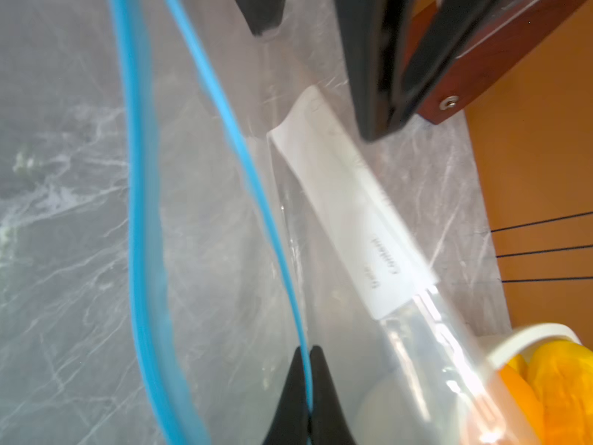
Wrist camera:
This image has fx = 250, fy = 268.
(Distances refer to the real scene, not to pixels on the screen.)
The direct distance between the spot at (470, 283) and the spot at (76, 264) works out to 14.3 inches.
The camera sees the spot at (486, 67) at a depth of 10.2 inches.
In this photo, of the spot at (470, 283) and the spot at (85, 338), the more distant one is the spot at (470, 283).
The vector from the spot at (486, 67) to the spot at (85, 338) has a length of 15.4 inches.
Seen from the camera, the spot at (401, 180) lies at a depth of 10.5 inches.
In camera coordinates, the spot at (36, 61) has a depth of 4.9 inches.
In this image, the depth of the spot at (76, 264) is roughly 4.6 inches.
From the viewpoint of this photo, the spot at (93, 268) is 4.7 inches away.
